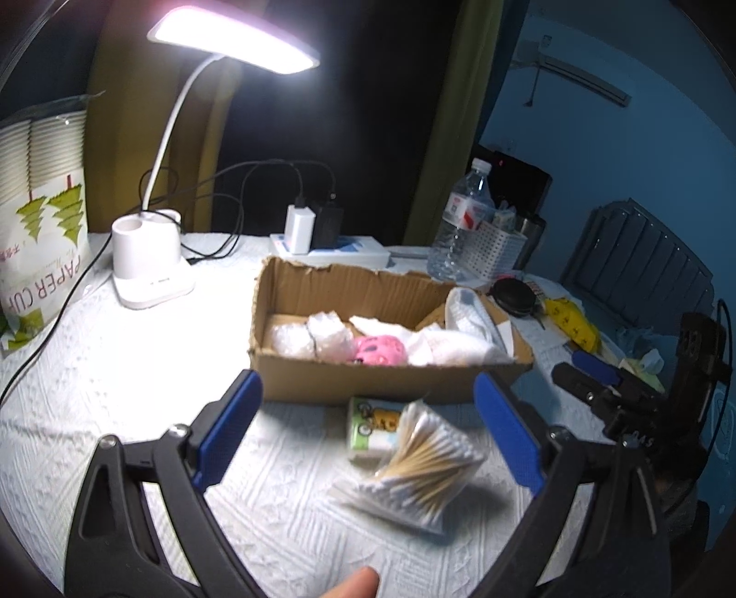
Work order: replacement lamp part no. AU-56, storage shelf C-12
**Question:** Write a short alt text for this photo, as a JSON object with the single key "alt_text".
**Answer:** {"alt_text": "A gripper with blue pads reaches over a white-covered table with an open cardboard box, a bag of cotton swabs and a lit desk lamp."}

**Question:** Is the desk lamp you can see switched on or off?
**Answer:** The desk lamp is switched on.

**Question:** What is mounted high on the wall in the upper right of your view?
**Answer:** It is a white air conditioner.

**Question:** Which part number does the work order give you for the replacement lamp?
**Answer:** The replacement lamp's part number is AU-56.

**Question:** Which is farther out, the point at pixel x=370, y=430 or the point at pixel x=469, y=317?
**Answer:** Between the point at pixel x=370, y=430 and the point at pixel x=469, y=317, the one lying at greater depth is the point at pixel x=469, y=317.

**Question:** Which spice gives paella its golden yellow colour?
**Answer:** Saffron

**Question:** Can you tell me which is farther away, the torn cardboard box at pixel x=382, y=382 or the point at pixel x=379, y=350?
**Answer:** Between the torn cardboard box at pixel x=382, y=382 and the point at pixel x=379, y=350, the greater distance from the camera belongs to the point at pixel x=379, y=350.

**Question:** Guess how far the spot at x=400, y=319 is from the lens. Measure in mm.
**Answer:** The picture puts the spot at x=400, y=319 at a depth of 332 mm.

